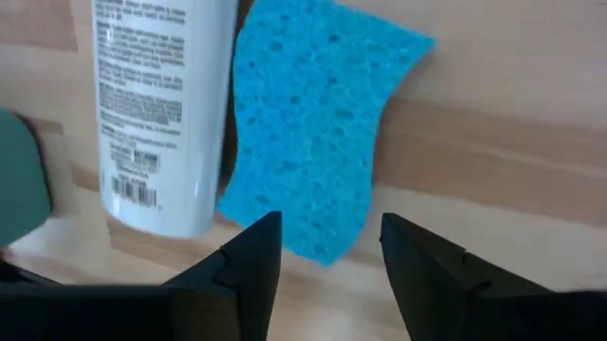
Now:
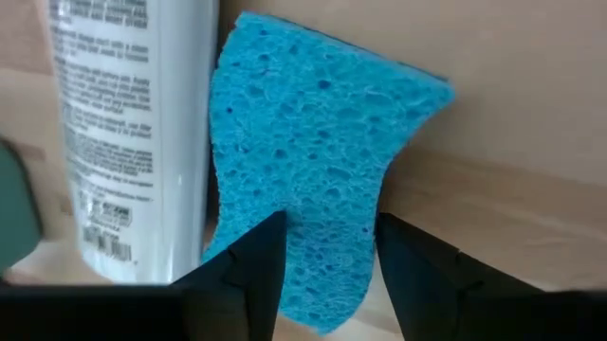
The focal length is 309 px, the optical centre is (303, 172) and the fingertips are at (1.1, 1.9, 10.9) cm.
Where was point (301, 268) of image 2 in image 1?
[308, 204]
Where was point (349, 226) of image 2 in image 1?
[351, 160]
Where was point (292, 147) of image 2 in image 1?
[305, 93]
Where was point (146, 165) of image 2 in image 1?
[176, 114]
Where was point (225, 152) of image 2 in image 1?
[246, 102]
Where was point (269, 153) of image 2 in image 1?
[285, 100]
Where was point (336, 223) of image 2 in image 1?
[340, 158]
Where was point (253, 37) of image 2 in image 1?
[276, 1]
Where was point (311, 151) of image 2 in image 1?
[321, 95]
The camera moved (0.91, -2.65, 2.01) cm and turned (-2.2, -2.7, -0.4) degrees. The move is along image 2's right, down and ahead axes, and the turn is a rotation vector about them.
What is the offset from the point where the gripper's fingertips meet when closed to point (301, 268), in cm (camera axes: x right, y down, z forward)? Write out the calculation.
Same point in image 1: (308, 204)
Lens distortion: small
With the camera's turn undone = (308, 204) rotated by (2.2, 2.7, 0.4) degrees = (322, 192)
Shift in y = 192 - 268 = -76 px
Pixels from centre = 192 - 172 = 20 px
Depth = (focal length × move down - pixels from centre × move ahead) / shift = (309 × (-2.65) - 20 × 2.01) / (-76) = (-818.85 - 40.2) / (-76) = -859.05 / (-76) = 11.3 cm
Right of the camera = (x - centre x) × depth / focal length = (301 - 303) × 11.3 / 309 = -0.1 cm
Down from the camera = (y - centre y) × depth / focal length = (268 - 172) × 11.3 / 309 = 3.5 cm
From the fingertips = (right, down, depth) - fingertips = (-0.1, 3.5, 11.3) - (1.1, 1.9, 10.9) = (-1.2, 1.6, 0.4) cm
Would closing now pinch that exact spot? maybe
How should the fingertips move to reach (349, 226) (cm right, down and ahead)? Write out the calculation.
Same point in image 1: (351, 160)
Lens distortion: small
With the camera's turn undone = (351, 160) rotated by (2.2, 2.7, 0.4) degrees = (366, 148)
Shift in y = 148 - 226 = -78 px
Pixels from centre = 148 - 172 = -24 px
Depth = (focal length × move down - pixels from centre × move ahead) / shift = (309 × (-2.65) - (-24) × 2.01) / (-78) = (-818.85 - (-48.24)) / (-78) = -770.61 / (-78) = 9.9 cm
Right of the camera = (x - centre x) × depth / focal length = (349 - 303) × 9.9 / 309 = 1.5 cm
Down from the camera = (y - centre y) × depth / focal length = (226 - 172) × 9.9 / 309 = 1.7 cm
From the fingertips = (right, down, depth) - fingertips = (1.5, 1.7, 9.9) - (1.1, 1.9, 10.9) = (0.4, -0.2, -1.0) cm
Would closing now pinch that exact spot? yes
